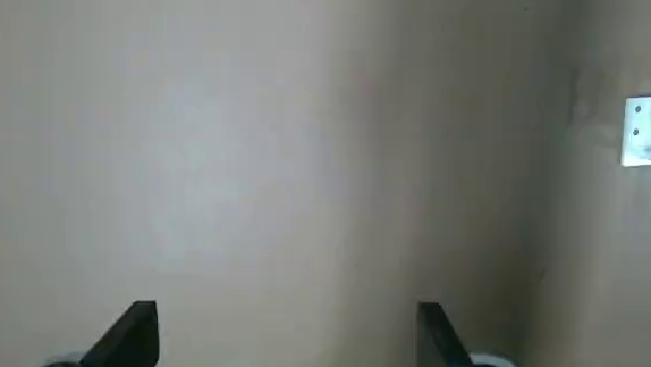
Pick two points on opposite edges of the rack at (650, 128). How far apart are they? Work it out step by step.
Real span ~ 10.2 cm
Opposite edges: (647, 96), (647, 165)
Span in the image = 165 - 96 = 69 px
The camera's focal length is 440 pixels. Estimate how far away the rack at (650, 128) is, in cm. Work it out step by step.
Depth = focal length * real span / span in the image = 440 * 10.2 / 69 = 65.0 cm
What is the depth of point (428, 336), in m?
0.121
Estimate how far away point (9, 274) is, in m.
0.634
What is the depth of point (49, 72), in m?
0.578
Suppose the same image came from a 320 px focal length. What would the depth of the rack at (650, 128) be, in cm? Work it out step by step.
Depth = focal length * real span / span in the image = 320 * 10.2 / 69 = 47.3 cm
